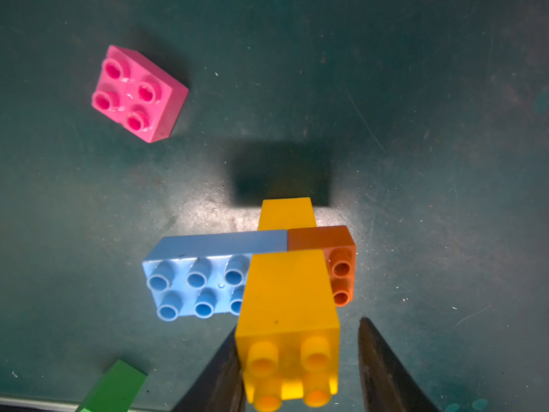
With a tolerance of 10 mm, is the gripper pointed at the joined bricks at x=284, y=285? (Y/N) N
